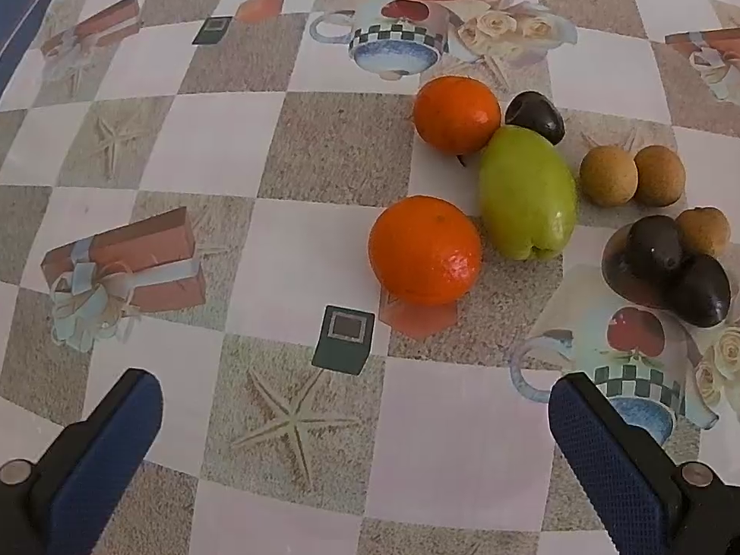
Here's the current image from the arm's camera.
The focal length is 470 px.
With the camera unmoved, the horizontal direction the green mango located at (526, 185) must move in to be centred is left.
Seen from the camera, the offset of the tangerine located at (425, 251) from the green mango located at (526, 185) is 3.7 cm to the left, 2.3 cm down and 0.1 cm back.
